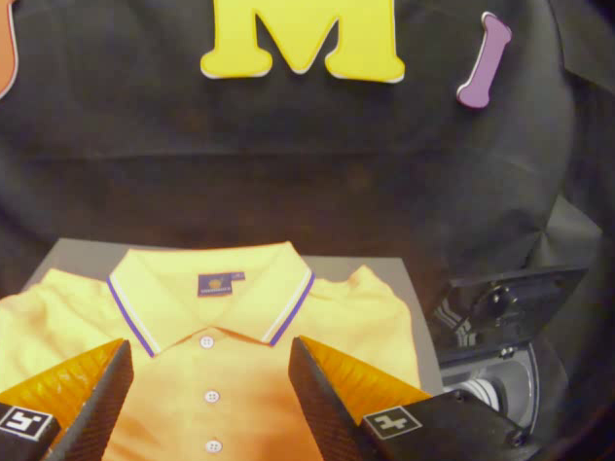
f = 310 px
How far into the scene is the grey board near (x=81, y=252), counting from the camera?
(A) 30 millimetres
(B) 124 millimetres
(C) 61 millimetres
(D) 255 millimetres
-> D
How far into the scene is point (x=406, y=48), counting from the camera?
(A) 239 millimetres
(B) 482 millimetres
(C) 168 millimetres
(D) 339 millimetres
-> B
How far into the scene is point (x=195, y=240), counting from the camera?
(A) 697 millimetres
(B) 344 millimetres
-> A
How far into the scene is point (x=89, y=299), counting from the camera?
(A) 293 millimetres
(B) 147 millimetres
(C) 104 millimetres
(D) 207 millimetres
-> D
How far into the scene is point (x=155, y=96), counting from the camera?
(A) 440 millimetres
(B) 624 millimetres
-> A
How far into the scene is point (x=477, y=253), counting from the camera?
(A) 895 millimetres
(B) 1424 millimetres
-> A
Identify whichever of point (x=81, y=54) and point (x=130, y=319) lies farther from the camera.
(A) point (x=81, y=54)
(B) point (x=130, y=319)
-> A
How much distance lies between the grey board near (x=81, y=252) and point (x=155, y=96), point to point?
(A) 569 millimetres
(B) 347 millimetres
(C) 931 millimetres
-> B
